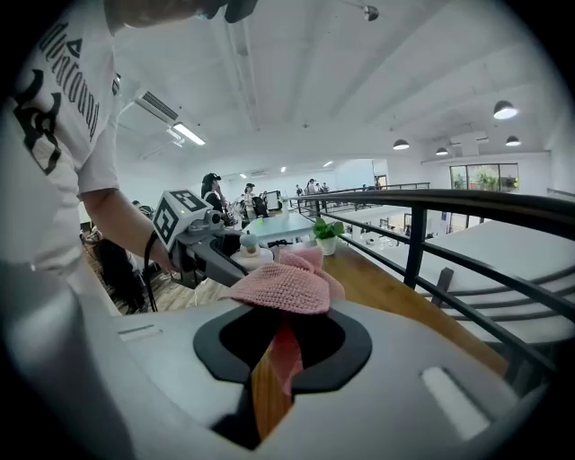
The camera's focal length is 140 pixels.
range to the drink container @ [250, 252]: 0.184 m.
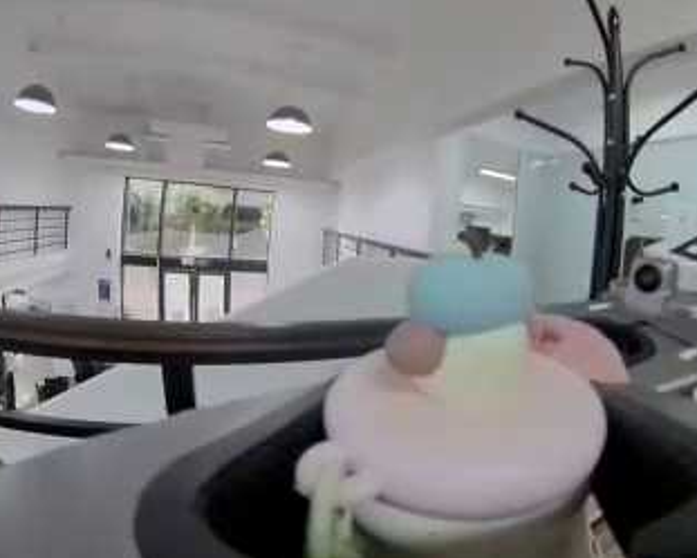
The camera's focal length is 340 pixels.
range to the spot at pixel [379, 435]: 0.084 m.
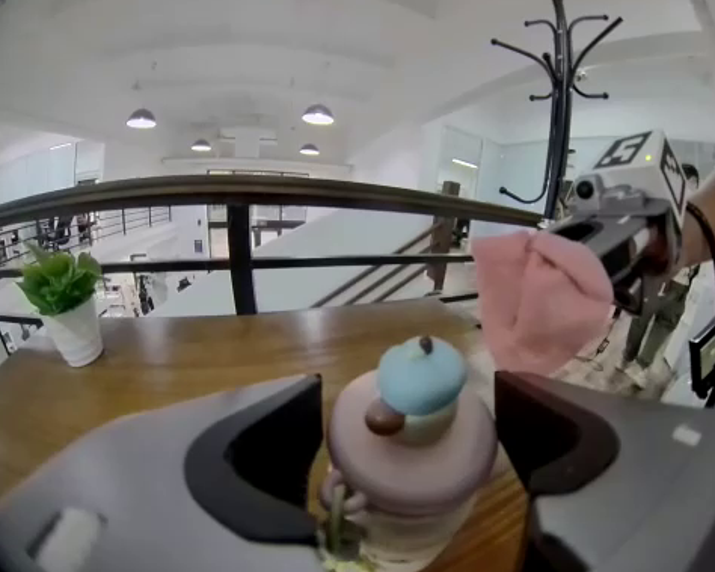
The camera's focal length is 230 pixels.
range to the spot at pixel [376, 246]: 2.252 m.
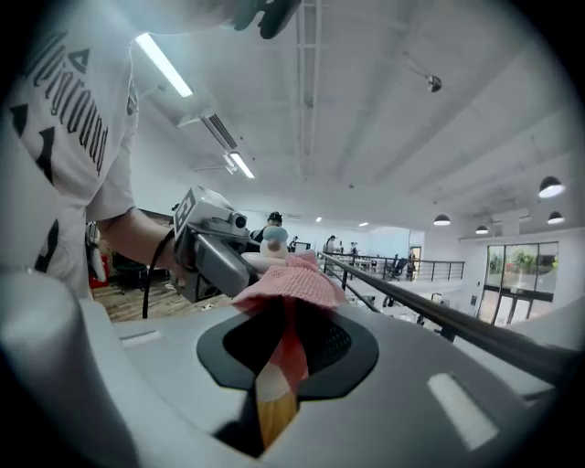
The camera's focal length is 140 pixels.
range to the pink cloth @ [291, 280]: 0.097 m.
